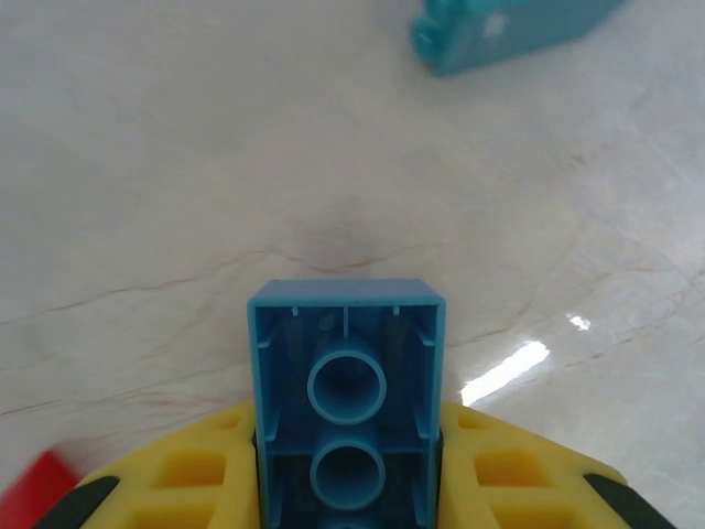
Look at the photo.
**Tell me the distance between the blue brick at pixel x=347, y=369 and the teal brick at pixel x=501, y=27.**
7.3 cm.

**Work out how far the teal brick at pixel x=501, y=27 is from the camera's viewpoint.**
8.4 cm.

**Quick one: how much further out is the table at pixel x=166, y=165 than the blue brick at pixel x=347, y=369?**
2.3 cm.

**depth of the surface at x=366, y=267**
10.7 cm.

